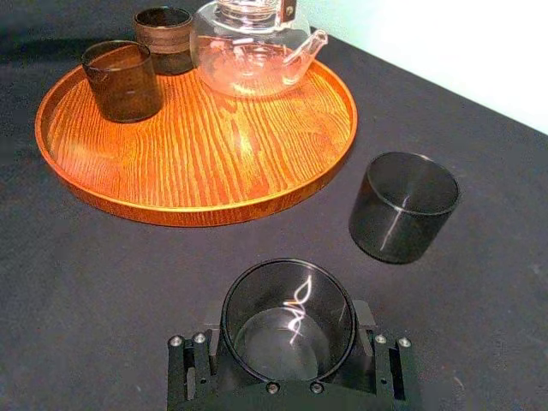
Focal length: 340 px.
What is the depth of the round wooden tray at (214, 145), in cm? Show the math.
True size ~ 28.7 cm
Opposite edges: (39, 148), (353, 142)
Size in the image = sqrt((353 - 39)**2 + (148 - 142)**2) = 314 px
Depth = focal length * true size / size in the image = 340 * 28.7 / 314 = 31.1 cm
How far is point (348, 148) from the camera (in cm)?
32.2
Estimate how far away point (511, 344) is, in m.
0.220
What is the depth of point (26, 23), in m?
0.511
